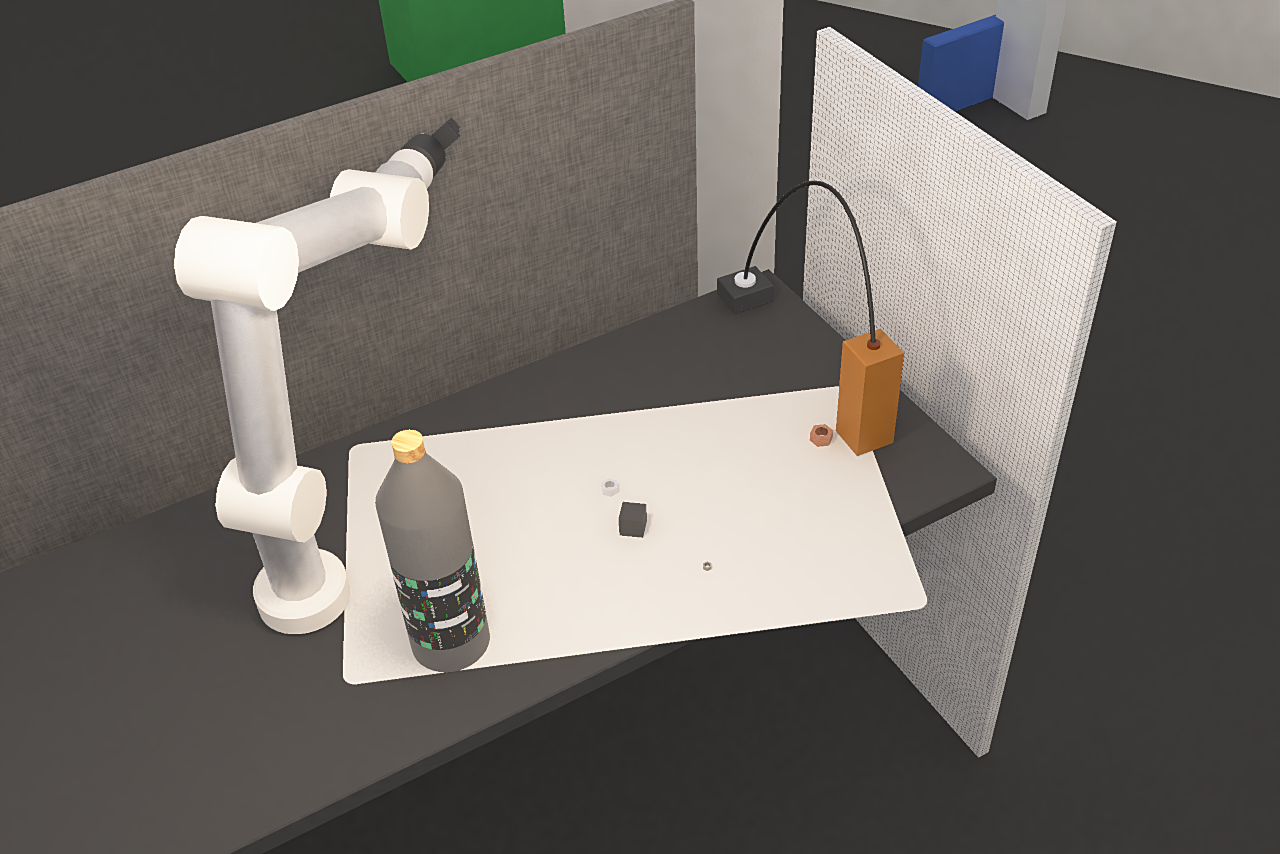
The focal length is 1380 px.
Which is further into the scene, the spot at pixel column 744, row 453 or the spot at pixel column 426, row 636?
The spot at pixel column 744, row 453
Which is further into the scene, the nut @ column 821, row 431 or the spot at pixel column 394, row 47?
The spot at pixel column 394, row 47
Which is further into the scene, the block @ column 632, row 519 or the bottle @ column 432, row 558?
The block
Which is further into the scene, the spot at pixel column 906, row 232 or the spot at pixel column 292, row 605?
The spot at pixel column 906, row 232
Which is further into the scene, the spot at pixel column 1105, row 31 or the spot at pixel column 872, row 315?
The spot at pixel column 1105, row 31
